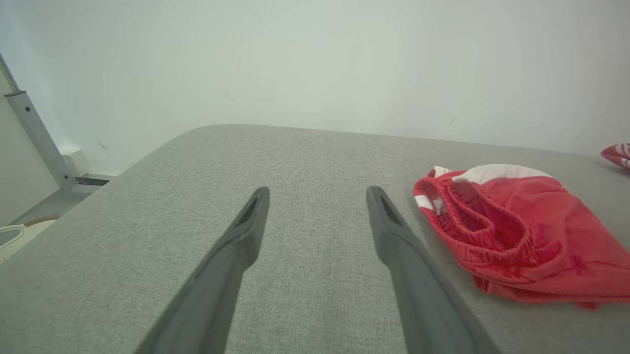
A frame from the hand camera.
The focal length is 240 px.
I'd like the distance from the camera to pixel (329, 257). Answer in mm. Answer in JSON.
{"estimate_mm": 219}

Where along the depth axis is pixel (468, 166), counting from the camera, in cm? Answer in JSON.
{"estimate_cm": 35.6}

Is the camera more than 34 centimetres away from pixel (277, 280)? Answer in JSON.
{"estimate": false}

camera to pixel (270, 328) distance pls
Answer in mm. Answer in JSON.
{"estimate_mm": 176}

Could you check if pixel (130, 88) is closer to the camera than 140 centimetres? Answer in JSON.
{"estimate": true}

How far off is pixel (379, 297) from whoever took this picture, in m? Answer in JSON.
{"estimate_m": 0.192}

